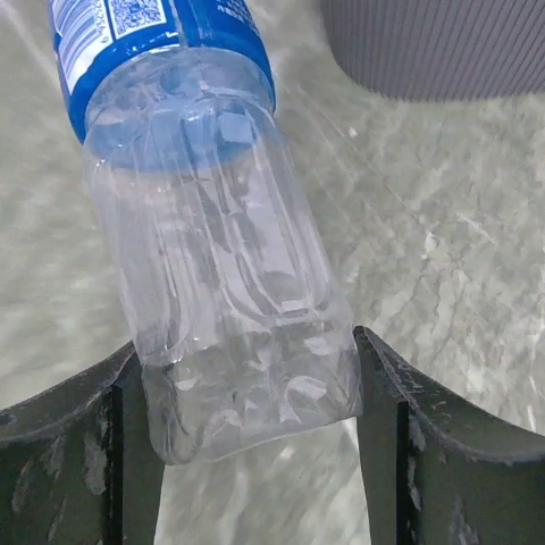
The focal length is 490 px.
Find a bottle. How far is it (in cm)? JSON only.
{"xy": [232, 295], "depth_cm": 11.5}
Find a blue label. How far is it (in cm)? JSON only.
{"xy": [108, 31], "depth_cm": 12.4}
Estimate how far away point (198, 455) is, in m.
0.114
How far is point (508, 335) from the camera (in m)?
0.258
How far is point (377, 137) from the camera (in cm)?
30.3
